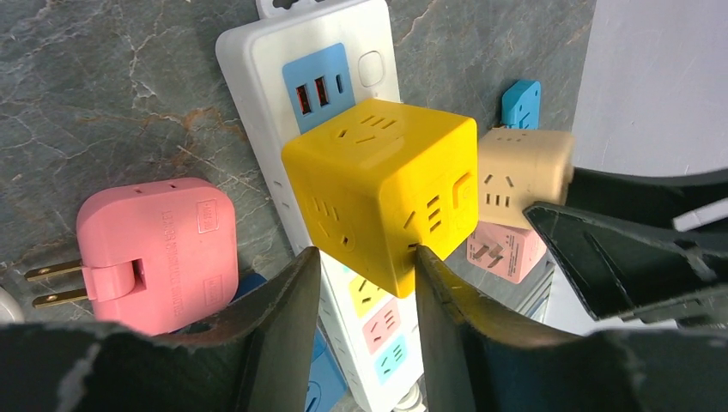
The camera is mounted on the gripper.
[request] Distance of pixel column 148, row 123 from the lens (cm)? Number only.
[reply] 14.6
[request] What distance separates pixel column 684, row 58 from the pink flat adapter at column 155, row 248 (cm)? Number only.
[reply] 56.1
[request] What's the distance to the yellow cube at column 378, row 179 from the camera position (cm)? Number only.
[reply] 12.1
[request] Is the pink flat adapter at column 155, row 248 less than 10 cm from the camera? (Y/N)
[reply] N
